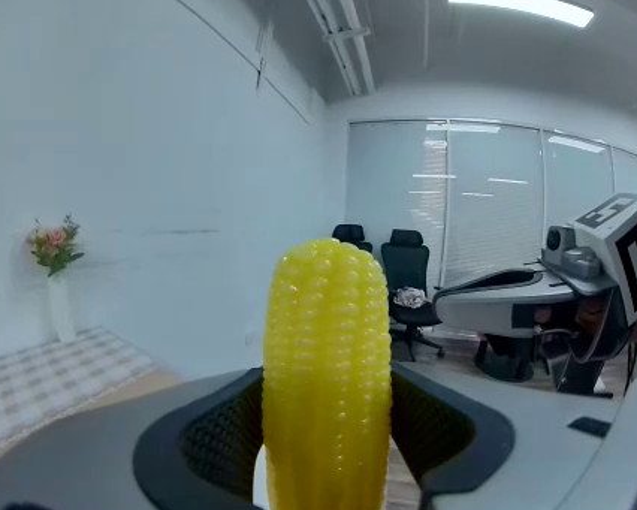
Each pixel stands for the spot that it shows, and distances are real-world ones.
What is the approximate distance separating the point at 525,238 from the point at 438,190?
1.073 meters

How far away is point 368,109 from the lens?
7.472 feet

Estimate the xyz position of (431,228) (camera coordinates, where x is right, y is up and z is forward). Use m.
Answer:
(1.177, 0.284, 2.206)

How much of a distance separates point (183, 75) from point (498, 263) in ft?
9.504

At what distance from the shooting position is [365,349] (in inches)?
2.87

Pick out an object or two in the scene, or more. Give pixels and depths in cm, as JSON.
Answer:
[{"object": "corn cob", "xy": [325, 425], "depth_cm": 6.4}]

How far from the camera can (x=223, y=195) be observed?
1128 millimetres

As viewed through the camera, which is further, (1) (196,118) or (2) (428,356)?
(2) (428,356)

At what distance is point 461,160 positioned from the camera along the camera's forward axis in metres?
2.042

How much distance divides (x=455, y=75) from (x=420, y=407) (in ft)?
10.435

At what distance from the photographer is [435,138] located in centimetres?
210.6

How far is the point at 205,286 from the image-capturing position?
1.057 m

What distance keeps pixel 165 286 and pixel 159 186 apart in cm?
41.3

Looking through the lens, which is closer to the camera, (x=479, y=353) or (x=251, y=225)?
(x=251, y=225)

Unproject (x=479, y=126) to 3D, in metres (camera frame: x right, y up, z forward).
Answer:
(1.722, 1.392, 1.936)

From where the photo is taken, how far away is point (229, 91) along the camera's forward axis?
1035 millimetres

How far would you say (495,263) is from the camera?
6.552 ft

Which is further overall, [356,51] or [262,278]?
[356,51]
